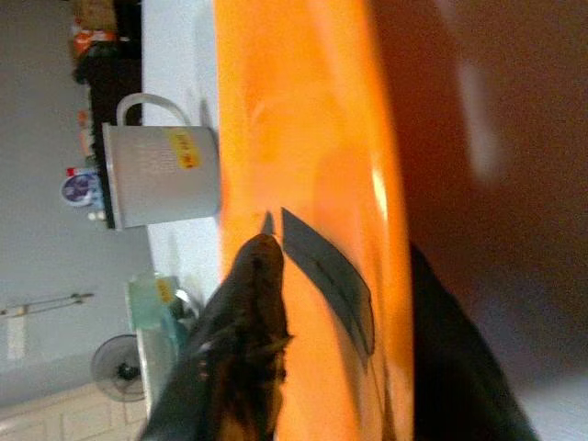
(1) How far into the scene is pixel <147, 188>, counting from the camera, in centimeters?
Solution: 26.9 cm
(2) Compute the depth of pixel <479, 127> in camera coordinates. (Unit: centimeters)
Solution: 8.7 cm
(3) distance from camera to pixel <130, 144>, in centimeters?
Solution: 27.0 cm
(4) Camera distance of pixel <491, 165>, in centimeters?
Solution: 8.6 cm
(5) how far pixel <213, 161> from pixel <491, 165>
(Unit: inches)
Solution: 9.3 in
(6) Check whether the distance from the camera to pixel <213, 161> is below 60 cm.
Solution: Yep
